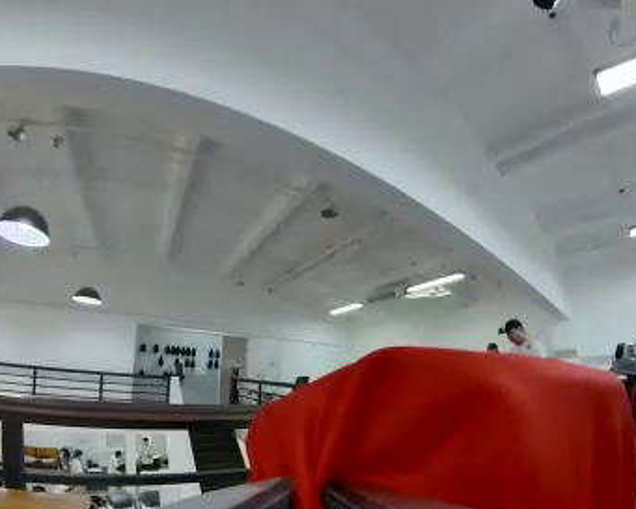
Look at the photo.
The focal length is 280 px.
(1) Is the surface at (107, 137) more in the foreground than the surface at (84, 192)?
Solution: Yes.
(2) How far does the camera sit from the surface at (562, 280)? Roughly is fine.
Solution: About 406 cm from the camera.
(3) Guess how far the surface at (411, 291) is from the lens. Roughly is fine.
Solution: Approximately 558 cm.
(4) is the surface at (90, 191) closer than 900 cm to the camera
Solution: Yes.
